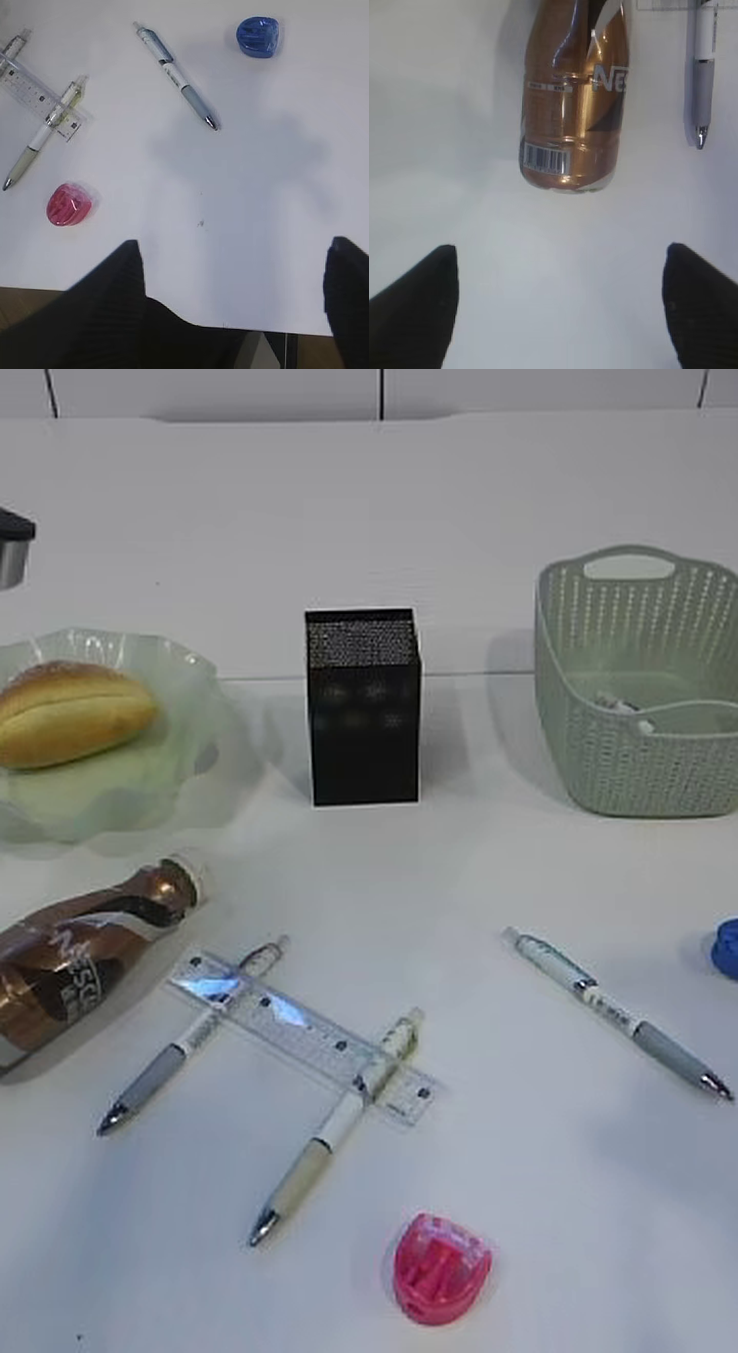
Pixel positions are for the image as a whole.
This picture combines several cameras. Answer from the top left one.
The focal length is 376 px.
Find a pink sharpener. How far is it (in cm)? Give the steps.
Position in the image: (68, 204)
Edge pixels: (53, 192), (83, 219)
Apparent size = sqrt((83 - 53)^2 + (219 - 192)^2) = 40 px
Actual size: about 4.0 cm
Distance from the camera = focal length * actual size / apparent size = 376 * 4.0 / 40 = 37.6 cm
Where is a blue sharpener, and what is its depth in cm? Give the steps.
Position in the image: (257, 37)
Edge pixels: (235, 37), (280, 37)
Apparent size = 280 - 235 = 45 px
Actual size: about 4.4 cm
Distance from the camera = focal length * actual size / apparent size = 376 * 4.4 / 45 = 36.8 cm
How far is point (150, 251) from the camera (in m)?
0.382
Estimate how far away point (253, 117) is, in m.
0.380
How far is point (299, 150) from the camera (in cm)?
36.9
